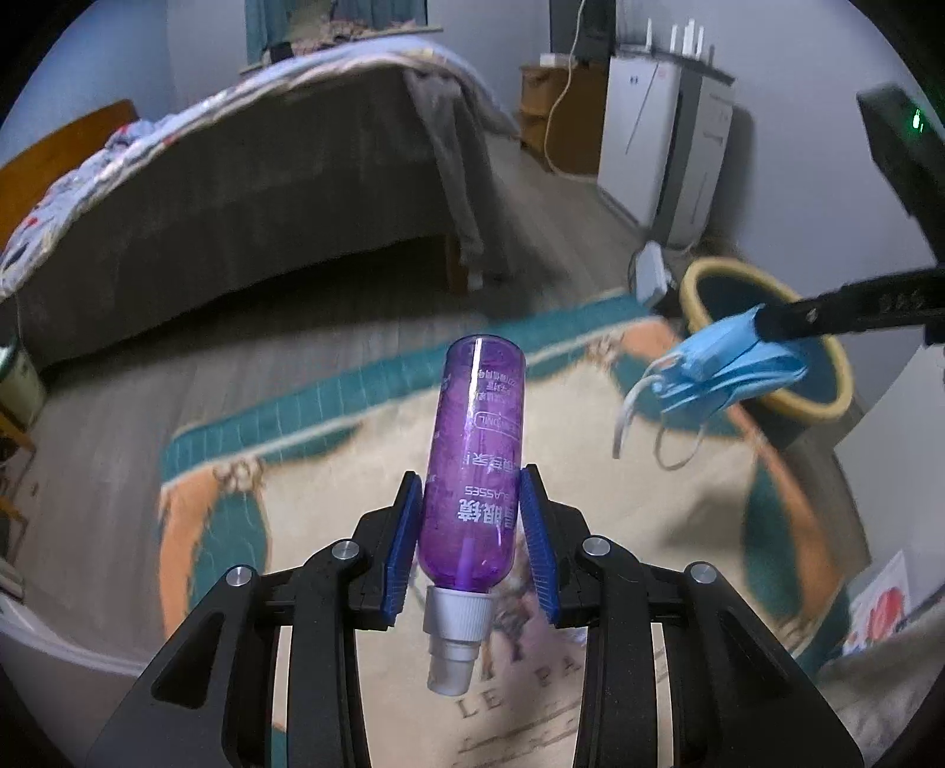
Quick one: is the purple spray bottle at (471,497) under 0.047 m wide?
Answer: Yes.
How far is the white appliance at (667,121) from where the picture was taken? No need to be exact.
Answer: 0.64 m.
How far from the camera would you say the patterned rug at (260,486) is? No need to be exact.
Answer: 0.23 m.
